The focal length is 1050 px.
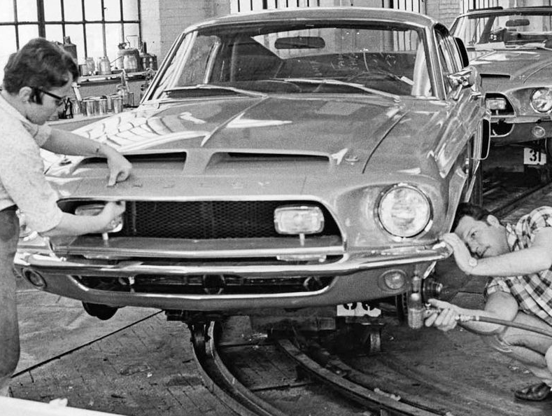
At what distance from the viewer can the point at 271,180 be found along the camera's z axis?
4.09 meters

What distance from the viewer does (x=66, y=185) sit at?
441 centimetres

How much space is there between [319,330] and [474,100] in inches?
85.2

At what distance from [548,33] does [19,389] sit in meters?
7.62

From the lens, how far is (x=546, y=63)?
9.46m

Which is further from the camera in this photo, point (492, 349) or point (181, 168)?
point (492, 349)

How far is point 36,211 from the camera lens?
3.49 m

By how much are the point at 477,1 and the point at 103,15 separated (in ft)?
46.2

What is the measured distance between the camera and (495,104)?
22.1 ft

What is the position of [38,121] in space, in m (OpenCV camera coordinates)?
(-0.81, -0.30, 3.66)

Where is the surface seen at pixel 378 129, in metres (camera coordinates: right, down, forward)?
(0.45, -0.34, 4.56)

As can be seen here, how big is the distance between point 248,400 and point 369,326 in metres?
0.89

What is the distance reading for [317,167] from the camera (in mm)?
4155

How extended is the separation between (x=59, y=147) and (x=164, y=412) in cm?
126

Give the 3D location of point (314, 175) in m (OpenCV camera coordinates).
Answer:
(0.15, -0.13, 4.09)

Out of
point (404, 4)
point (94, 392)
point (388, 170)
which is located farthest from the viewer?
point (404, 4)

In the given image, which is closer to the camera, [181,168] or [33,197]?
[33,197]

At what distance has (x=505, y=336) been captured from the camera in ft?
13.9

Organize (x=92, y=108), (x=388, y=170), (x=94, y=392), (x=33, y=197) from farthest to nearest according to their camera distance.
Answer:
(x=92, y=108), (x=94, y=392), (x=388, y=170), (x=33, y=197)

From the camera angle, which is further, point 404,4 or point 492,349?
point 404,4

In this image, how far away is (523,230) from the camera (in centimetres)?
416

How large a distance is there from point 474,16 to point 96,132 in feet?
24.0

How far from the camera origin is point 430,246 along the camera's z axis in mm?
4120
